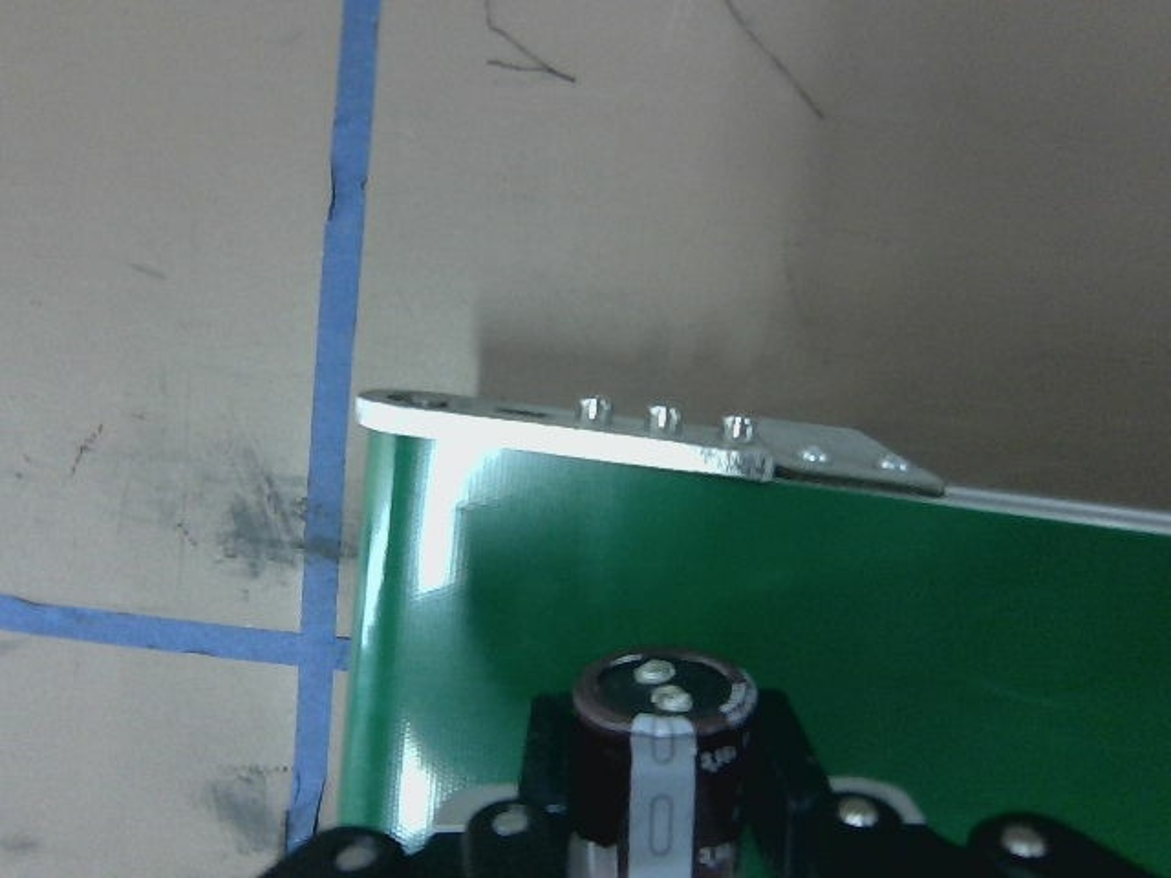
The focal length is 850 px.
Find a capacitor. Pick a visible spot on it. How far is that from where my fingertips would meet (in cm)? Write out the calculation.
Where the fingertips would meet: pixel (656, 745), depth: about 16.0 cm
Capacitor: pixel (661, 714), depth: about 13.2 cm
Ahead = object depth - fingertip depth = 13.2 - 16.0 = -2.8 cm
Right of the fingertips: about -0.1 cm
Down from the fingertips: about -1.5 cm
Total distance = sqrt(ahead^2 + right^2 + down^2) = sqrt((-2.8)^2 + (-0.1)^2 + (-1.5)^2) = 3.2 cm
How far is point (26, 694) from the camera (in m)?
0.252
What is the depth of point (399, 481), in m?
0.166
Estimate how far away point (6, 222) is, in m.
0.232
